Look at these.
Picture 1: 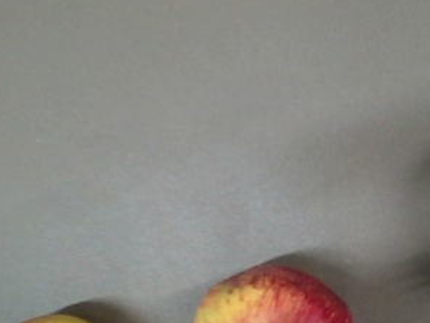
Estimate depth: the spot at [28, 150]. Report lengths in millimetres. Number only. 292
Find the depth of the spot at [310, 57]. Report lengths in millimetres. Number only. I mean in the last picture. 261
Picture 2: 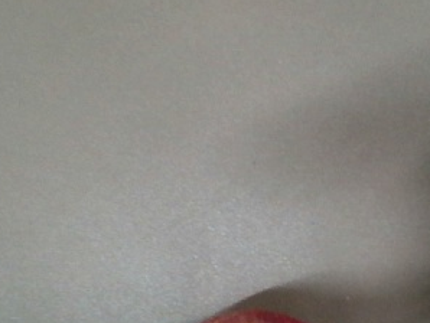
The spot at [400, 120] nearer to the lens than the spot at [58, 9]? yep
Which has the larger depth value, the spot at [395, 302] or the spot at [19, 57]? spot at [19, 57]
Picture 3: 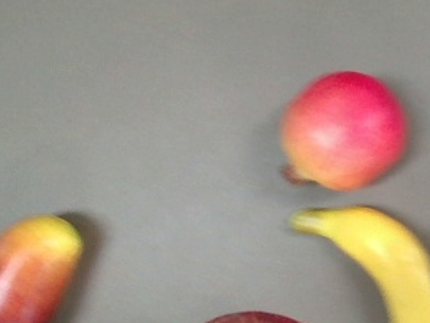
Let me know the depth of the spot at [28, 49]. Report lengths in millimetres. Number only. 467
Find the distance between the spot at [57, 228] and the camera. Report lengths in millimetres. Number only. 414
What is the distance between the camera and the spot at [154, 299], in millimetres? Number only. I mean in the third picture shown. 428
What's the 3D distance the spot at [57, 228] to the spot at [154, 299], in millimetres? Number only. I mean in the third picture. 89
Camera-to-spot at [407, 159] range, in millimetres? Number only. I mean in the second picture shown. 180
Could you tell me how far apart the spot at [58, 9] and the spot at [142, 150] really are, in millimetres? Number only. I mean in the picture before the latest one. 61
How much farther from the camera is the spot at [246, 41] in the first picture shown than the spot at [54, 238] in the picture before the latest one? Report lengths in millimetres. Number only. 60
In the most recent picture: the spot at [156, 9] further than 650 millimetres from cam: nope
